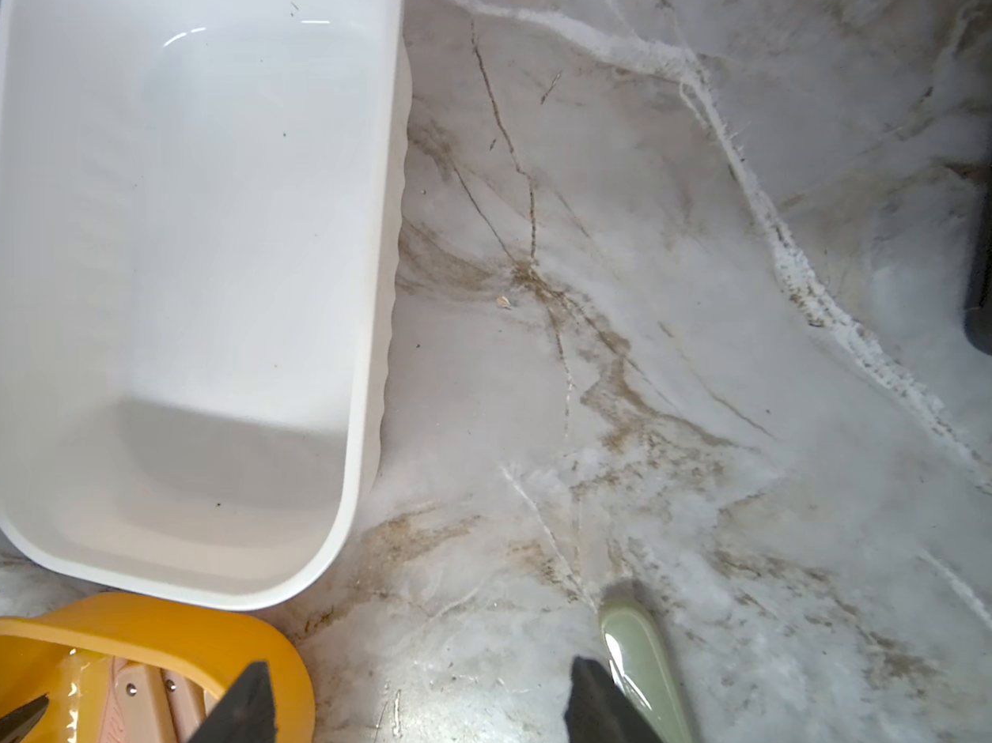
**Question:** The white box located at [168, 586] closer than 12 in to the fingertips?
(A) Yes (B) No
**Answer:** A

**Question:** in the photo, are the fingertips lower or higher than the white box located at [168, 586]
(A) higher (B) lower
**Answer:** B

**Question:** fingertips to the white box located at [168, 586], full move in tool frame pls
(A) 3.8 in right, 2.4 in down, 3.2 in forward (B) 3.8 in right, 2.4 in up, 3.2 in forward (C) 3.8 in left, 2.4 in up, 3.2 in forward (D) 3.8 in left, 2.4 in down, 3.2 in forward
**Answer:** D

